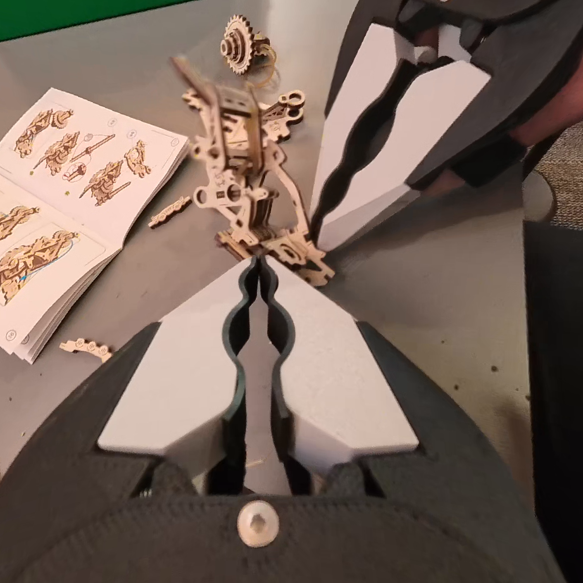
Q1. Judging from the image, how far is the open instruction booklet seen at <27, 205> from the gear assembly seen at <239, 44> in inches?
A1. roughly 7.6 inches

Q2. How much is the distance from the spot at <288, 52> to the spot at <396, 465> in inches?
A2. roughly 11.4 inches

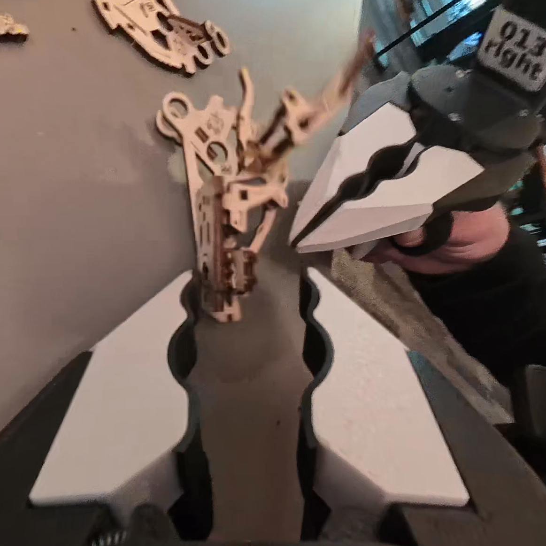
Q3. Judging from the image, how far is the spot at <42, 504> from the spot at <173, 149> in inches?
A3. roughly 6.0 inches

Q4. How much is the distance from the spot at <521, 407> to the wooden model seen at <230, 197> in inches?
A4. roughly 12.2 inches

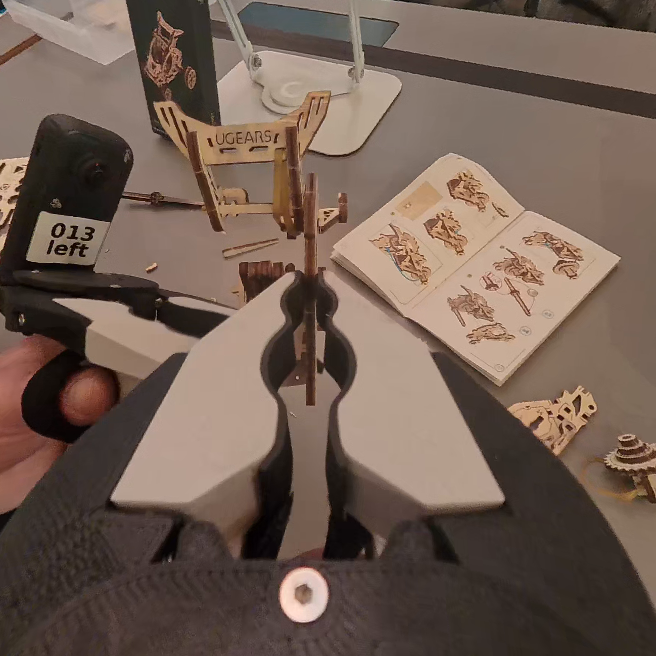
Q5. Judging from the image, how far is the partly built wooden model seen at <244, 142> from the open instruction booklet seen at <477, 265> in inches?
A5. roughly 10.4 inches

Q6. How much is the distance from the white document stand seen at <360, 115> to the grey table seen at <613, 122> in inches?
A6. roughly 10.6 inches

